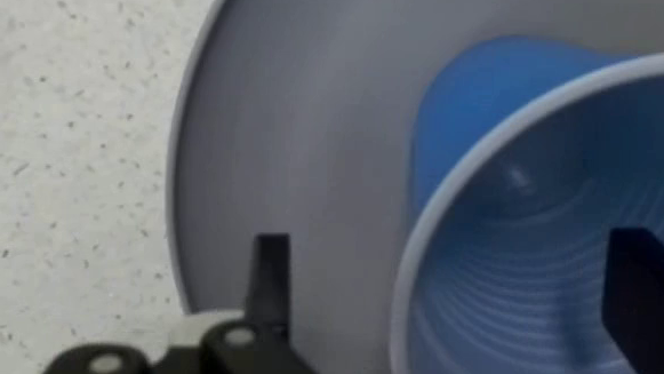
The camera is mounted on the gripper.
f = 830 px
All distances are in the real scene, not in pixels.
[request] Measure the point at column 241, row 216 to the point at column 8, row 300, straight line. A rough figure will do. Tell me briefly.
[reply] roughly 87mm
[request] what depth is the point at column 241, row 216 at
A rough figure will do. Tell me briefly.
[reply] Depth: 258mm.
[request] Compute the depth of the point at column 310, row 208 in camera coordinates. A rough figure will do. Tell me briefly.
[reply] Close to 261mm.
